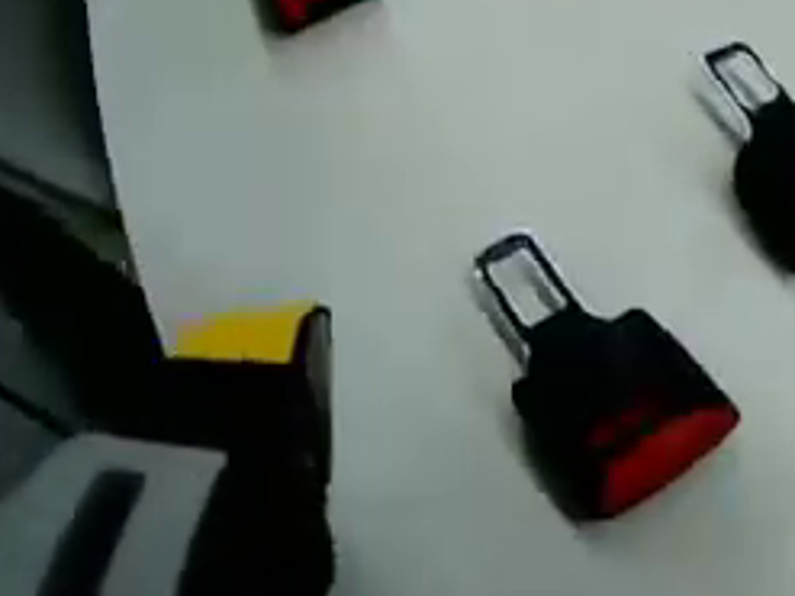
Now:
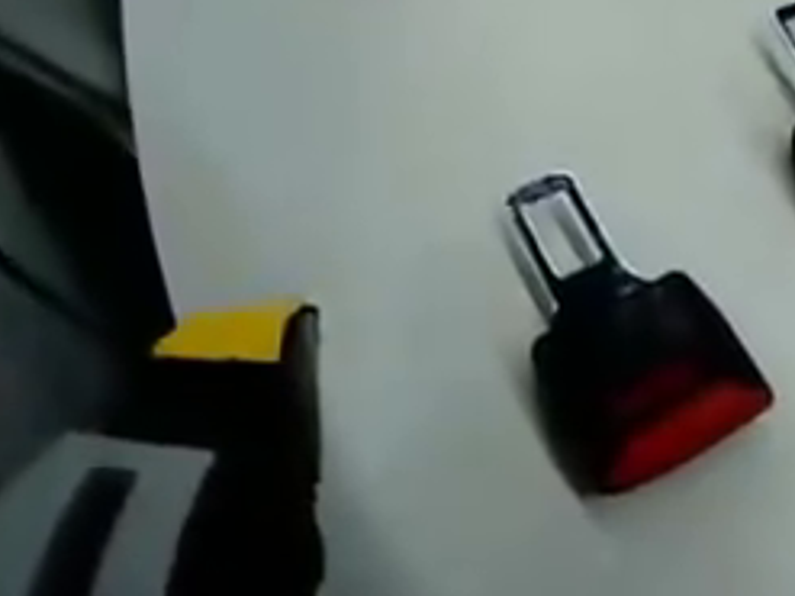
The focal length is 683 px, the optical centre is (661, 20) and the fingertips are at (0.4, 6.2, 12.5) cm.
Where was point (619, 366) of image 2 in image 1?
[593, 401]
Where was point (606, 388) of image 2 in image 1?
[584, 422]
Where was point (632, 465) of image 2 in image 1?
[617, 492]
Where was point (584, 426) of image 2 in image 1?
[567, 459]
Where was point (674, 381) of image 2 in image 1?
[645, 410]
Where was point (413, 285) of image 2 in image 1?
[393, 345]
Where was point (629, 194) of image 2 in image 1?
[585, 243]
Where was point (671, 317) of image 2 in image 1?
[634, 351]
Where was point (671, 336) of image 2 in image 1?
[636, 369]
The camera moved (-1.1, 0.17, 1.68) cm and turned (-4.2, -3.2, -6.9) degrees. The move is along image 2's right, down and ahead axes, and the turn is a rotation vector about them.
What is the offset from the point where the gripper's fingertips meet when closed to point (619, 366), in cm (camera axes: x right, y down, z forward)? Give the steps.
Match in image 1: (593, 401)
Lens distortion: too large to triangulate
Estimated depth ≈ 15.1 cm
Right of the camera ≈ -1.0 cm
Down from the camera ≈ 8.4 cm
From the fingertips = (right, down, depth) - fingertips = (-1.0, 8.4, 15.1) - (0.4, 6.2, 12.5) = (-1.4, 2.2, 2.6) cm
Between the fingers? no
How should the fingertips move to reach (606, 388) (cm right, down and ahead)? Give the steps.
Match in image 1: (584, 422)
Lens distortion: too large to triangulate
Estimated depth ≈ 14.7 cm
Right of the camera ≈ -1.3 cm
Down from the camera ≈ 8.8 cm
From the fingertips = (right, down, depth) - fingertips = (-1.3, 8.8, 14.7) - (0.4, 6.2, 12.5) = (-1.7, 2.6, 2.2) cm
Between the fingers? no
